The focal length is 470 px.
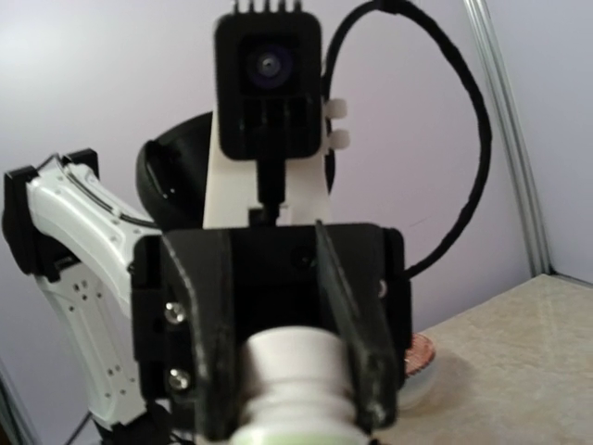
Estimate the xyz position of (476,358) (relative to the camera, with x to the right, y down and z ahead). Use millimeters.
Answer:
(278, 204, 670)

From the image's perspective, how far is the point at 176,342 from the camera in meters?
0.145

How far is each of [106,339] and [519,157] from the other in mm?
788

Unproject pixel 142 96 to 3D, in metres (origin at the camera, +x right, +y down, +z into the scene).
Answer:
(-0.236, -0.199, 0.715)

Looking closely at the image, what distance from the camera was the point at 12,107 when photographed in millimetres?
666

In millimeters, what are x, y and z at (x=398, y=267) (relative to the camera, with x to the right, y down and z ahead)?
(41, 17, 178)

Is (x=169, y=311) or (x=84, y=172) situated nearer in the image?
(x=169, y=311)

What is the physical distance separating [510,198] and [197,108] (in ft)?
2.048

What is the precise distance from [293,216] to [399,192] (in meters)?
0.683

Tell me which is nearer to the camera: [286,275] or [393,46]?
[286,275]

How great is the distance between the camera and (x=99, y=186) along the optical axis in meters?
0.395

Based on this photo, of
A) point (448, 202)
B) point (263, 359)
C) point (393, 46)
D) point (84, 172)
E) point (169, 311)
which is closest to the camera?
point (263, 359)

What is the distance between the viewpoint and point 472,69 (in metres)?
0.841

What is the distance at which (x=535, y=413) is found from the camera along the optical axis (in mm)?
507

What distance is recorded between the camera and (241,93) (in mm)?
152

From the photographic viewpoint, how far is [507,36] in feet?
2.578

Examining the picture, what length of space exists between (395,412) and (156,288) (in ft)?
0.345

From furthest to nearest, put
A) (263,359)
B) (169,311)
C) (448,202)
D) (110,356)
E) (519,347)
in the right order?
(448,202), (519,347), (110,356), (169,311), (263,359)

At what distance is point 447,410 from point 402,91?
0.535 meters

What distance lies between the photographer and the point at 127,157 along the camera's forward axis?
0.720 metres

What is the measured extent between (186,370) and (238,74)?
96mm

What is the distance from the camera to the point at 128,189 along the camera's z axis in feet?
2.383

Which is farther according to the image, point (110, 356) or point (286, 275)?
point (110, 356)
